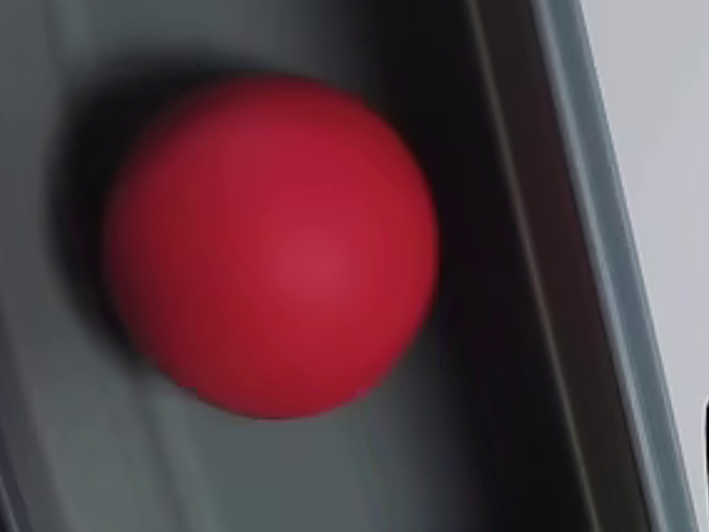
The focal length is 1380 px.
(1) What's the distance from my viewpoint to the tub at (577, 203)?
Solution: 19.6 centimetres
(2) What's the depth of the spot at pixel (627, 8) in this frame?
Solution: 27.2 centimetres
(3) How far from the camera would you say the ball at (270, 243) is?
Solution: 22.5 centimetres
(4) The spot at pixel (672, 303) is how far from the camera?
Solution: 27.3 centimetres
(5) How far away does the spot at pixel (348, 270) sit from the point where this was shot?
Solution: 22.8 centimetres
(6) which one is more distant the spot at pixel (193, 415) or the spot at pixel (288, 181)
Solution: The spot at pixel (193, 415)
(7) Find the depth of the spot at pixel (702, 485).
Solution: 27.2 centimetres
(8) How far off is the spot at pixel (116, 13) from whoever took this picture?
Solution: 26.9 centimetres
